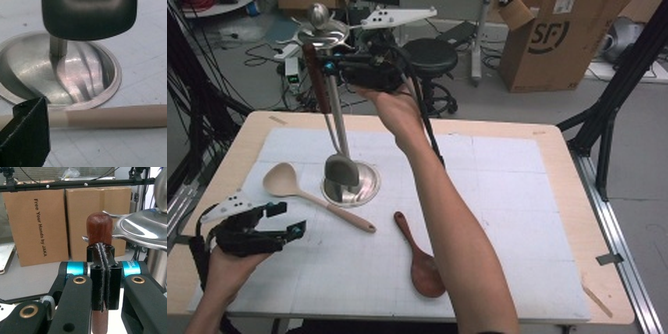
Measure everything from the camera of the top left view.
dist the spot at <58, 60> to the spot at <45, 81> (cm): 2.9
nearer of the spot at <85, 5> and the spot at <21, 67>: spot at <85, 5>
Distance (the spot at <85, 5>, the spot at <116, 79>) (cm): 9.7
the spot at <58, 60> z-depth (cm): 28.2
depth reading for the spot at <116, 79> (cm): 28.6
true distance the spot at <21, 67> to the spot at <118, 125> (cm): 12.5
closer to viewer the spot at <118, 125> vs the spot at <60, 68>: spot at <118, 125>
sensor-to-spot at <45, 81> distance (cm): 26.9
